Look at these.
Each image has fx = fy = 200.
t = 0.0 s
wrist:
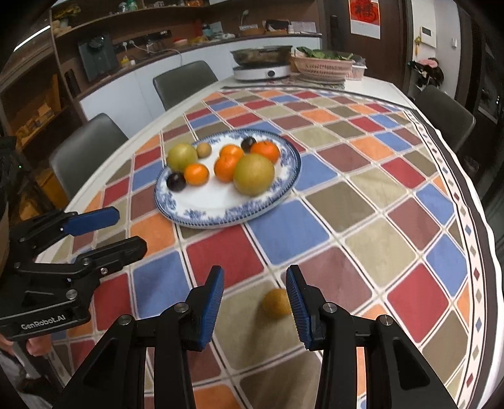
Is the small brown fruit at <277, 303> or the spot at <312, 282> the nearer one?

Closer: the small brown fruit at <277, 303>

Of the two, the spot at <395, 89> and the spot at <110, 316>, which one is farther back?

the spot at <395, 89>

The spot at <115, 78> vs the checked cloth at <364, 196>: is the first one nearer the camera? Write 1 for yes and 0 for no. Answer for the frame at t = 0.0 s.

0

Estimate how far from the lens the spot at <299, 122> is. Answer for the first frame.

I'd estimate 37.6 cm.

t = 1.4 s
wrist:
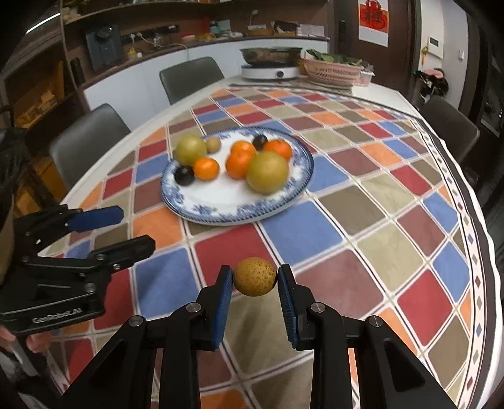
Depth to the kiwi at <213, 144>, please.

I'd estimate 30.2 cm.

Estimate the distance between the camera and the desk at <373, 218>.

Around 20.2 cm.

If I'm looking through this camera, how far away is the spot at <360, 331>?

Roughly 6.1 cm from the viewpoint.

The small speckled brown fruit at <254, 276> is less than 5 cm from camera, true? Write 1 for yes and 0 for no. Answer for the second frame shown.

0

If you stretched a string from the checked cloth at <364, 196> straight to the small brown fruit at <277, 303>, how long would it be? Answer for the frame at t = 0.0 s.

The distance is about 17.4 cm.

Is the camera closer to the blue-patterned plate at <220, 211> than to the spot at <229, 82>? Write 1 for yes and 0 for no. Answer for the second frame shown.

1

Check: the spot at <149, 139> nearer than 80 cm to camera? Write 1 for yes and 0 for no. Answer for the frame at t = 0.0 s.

1

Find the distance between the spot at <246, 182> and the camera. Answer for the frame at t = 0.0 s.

Approximately 22.0 cm.

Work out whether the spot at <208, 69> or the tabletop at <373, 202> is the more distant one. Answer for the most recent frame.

That would be the spot at <208, 69>.

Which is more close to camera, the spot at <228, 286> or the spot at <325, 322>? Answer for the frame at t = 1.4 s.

That's the spot at <325, 322>.

